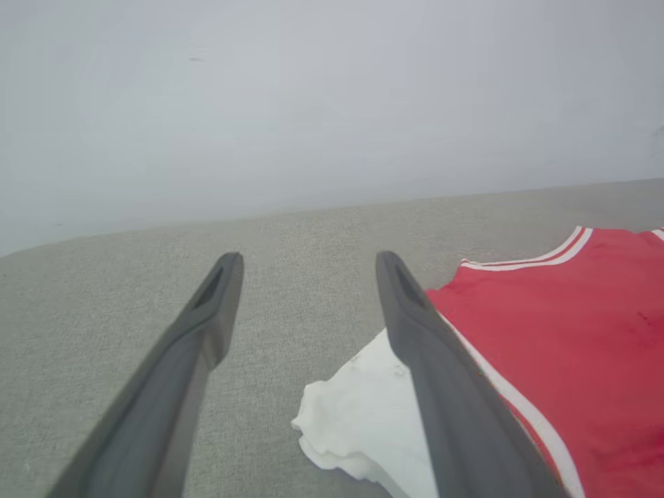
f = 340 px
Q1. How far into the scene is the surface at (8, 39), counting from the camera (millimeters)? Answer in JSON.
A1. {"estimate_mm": 371}

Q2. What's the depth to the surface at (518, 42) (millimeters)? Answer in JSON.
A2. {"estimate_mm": 494}

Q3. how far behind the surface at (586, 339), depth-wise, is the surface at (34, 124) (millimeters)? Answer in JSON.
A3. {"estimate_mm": 190}

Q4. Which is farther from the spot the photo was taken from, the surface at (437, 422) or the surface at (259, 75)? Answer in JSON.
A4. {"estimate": "surface at (259, 75)"}

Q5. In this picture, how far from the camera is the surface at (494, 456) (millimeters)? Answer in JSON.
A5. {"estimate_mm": 54}

